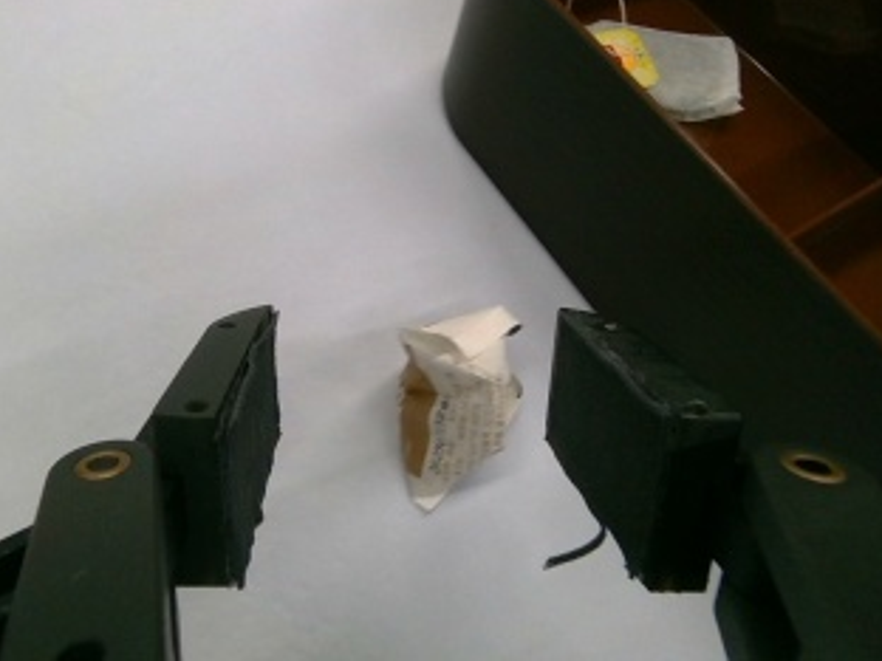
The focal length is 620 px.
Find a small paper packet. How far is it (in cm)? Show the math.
Position in the image: (459, 402)
Opposite edges: (462, 317), (462, 475)
Size in the image = 475 − 317 = 158 px
Actual size ≈ 3.7 cm
Depth = focal length × actual size ÷ size in the image = 620 × 3.7 ÷ 158 = 14.5 cm
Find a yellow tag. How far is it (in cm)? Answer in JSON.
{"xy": [626, 40], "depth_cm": 21.4}
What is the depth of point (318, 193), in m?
0.189
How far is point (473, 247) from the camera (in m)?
0.187
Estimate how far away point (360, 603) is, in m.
0.143
